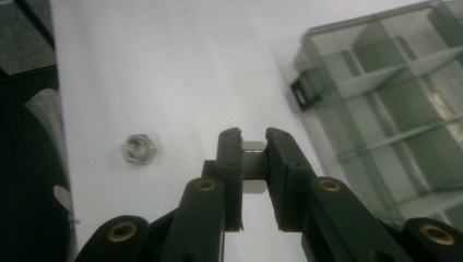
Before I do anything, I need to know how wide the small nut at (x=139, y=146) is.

2.2 centimetres.

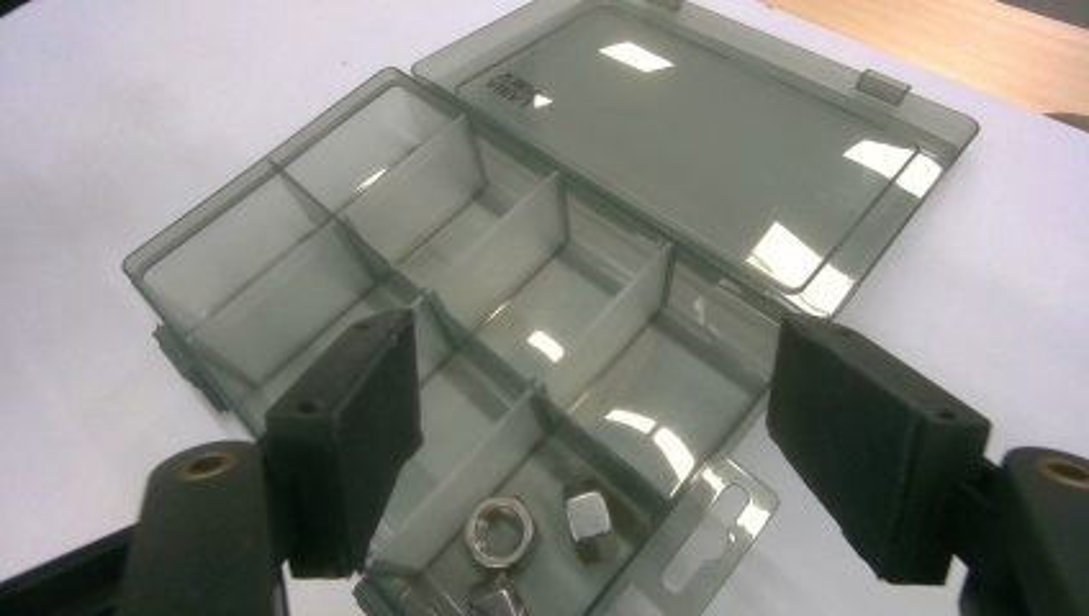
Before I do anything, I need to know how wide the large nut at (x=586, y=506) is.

1.1 centimetres.

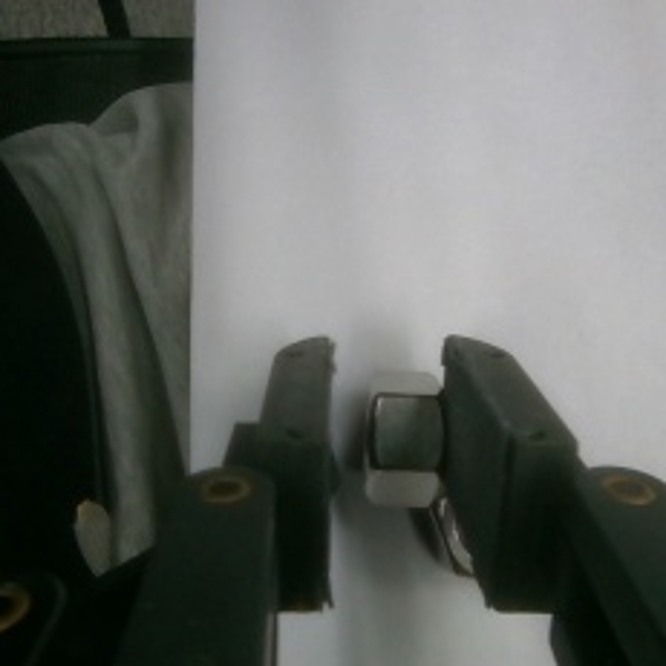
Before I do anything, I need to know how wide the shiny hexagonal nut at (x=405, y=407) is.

1.1 centimetres.

